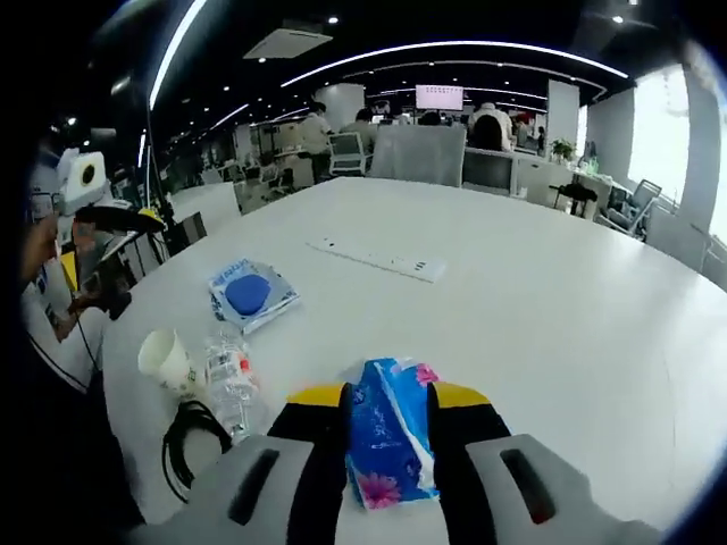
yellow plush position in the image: not in frame
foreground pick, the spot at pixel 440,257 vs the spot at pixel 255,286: the spot at pixel 255,286
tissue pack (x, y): 389,432
